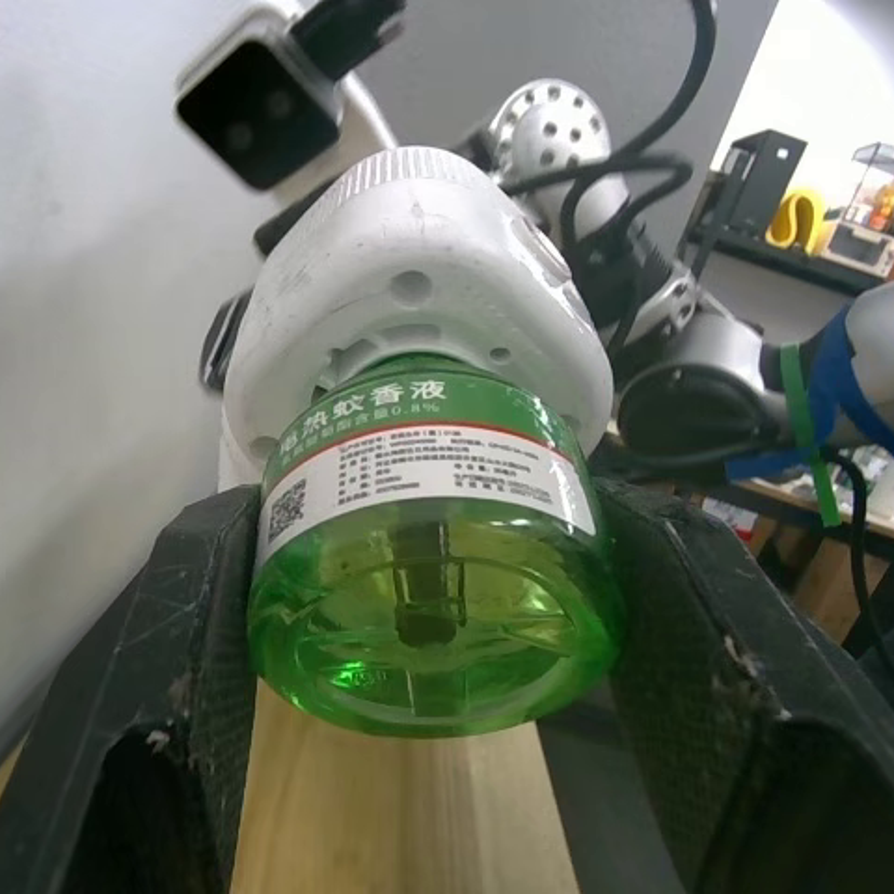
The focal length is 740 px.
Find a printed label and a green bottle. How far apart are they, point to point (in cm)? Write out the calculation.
Printed label: at (410, 460), depth ≈ 7.6 cm
Green bottle: at (460, 548), depth ≈ 7.2 cm
Offset in the image plane ≈ 1.0 cm
Depth offset = 7.6 - 7.2 = 0.4 cm
Distance = √(offset in the image plane² + depth offset²) = √(1.0² + 0.4²) = 1.1 cm
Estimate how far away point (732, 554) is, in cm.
7.2
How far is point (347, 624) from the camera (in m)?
0.08
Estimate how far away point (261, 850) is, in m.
0.26
